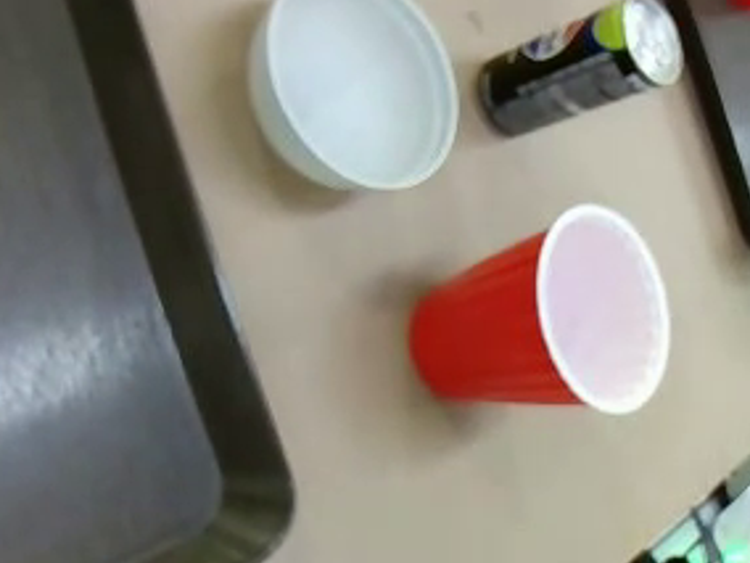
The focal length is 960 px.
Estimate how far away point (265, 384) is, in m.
0.433
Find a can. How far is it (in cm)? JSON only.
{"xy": [621, 51], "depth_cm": 47.7}
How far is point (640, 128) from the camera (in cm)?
67.8
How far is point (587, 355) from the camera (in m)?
0.477
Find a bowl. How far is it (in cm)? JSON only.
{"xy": [352, 72], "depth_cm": 47.9}
